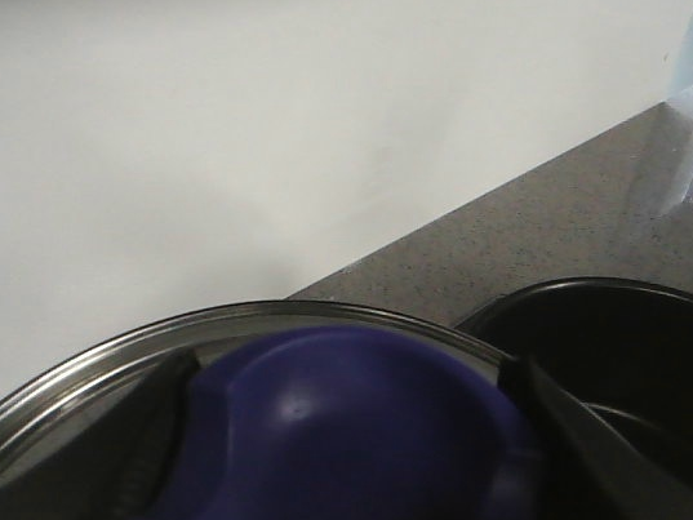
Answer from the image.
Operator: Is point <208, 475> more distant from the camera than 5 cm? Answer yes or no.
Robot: Yes
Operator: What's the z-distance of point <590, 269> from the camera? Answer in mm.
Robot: 531 mm
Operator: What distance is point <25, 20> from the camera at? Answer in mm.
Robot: 268 mm
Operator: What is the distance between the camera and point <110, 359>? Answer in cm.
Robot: 16.4 cm
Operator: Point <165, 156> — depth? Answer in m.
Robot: 0.349 m
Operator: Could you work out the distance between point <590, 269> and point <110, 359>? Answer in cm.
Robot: 45.1 cm
